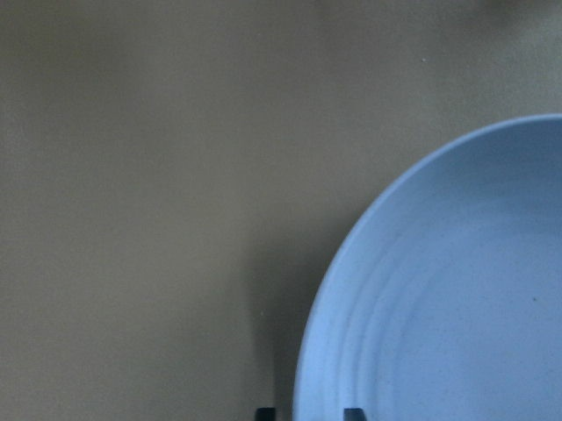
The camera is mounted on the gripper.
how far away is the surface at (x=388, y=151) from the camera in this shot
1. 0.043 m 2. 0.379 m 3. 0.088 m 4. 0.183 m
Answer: 4.
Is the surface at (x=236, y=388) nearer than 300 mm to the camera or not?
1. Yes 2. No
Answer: 1.
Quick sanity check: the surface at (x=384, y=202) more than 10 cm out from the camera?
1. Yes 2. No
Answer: 1.
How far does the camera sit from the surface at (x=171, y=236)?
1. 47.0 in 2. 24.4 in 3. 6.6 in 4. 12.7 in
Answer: 3.
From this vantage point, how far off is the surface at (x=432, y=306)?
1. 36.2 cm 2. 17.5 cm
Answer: 2.
